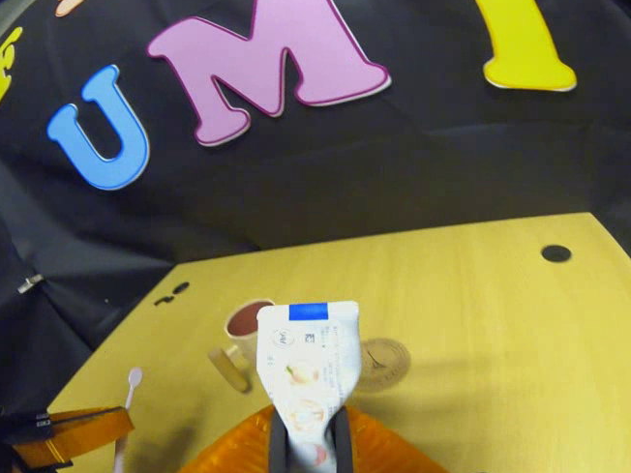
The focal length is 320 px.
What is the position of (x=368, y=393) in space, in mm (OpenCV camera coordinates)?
(61, 197, 307)

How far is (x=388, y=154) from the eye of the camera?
0.507 metres

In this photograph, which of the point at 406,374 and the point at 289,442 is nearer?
the point at 289,442

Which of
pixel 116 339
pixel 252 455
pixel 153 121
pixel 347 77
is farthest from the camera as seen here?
pixel 116 339

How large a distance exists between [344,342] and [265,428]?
54mm

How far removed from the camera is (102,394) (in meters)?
0.457

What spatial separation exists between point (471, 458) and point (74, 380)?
87.0cm

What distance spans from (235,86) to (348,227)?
1.248ft

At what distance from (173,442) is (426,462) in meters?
0.397

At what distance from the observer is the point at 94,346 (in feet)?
2.908

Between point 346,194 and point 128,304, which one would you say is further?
point 128,304

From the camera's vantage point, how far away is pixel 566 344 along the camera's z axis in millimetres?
251

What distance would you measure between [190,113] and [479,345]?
620 mm

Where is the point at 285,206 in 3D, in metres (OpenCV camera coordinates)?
(-0.059, -0.070, 0.631)

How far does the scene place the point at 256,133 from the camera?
52.5 centimetres

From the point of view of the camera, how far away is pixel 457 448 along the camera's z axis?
0.203 meters

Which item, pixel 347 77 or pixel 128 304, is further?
pixel 128 304

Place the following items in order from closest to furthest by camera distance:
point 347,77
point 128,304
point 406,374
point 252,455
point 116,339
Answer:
point 252,455
point 406,374
point 347,77
point 116,339
point 128,304

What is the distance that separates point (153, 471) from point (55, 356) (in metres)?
0.895

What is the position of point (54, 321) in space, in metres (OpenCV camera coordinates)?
(-0.932, 0.304, 0.786)

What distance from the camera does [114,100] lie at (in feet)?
1.644

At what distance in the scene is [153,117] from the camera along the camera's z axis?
20.66 inches

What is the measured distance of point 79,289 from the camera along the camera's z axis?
0.850 metres
